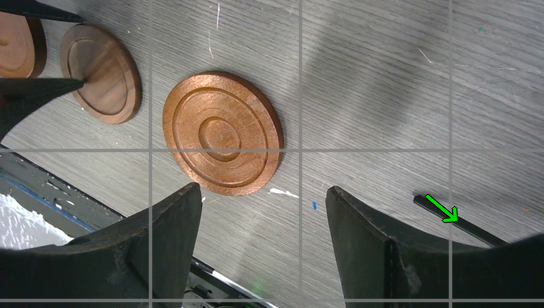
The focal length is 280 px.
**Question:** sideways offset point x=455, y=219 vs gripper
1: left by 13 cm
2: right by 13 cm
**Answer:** 2

